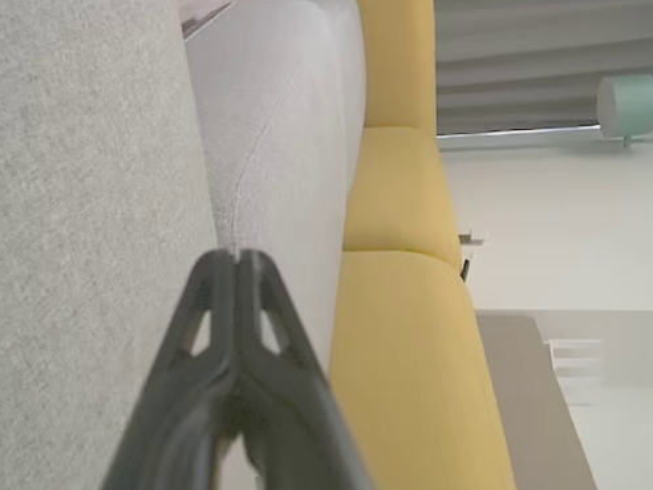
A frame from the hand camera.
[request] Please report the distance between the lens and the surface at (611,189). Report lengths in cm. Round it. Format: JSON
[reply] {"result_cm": 293}
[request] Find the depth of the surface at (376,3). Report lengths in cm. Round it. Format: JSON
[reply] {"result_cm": 280}
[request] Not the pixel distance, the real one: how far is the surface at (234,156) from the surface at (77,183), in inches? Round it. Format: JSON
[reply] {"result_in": 19}
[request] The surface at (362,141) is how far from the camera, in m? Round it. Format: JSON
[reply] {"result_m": 2.66}
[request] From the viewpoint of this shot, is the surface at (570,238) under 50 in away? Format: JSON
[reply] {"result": false}
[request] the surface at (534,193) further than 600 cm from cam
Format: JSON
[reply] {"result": false}
